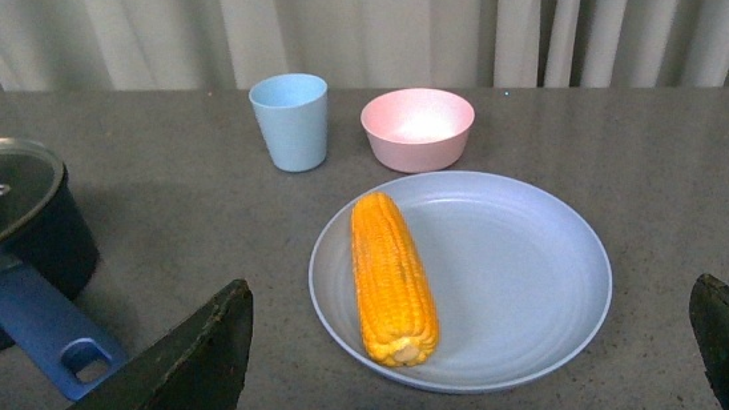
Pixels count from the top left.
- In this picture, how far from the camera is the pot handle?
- 0.260 m.
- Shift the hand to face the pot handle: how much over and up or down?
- 0.186 m left, 0.135 m down.
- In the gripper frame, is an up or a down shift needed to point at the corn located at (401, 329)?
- Down.
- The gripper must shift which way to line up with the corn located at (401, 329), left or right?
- Left.
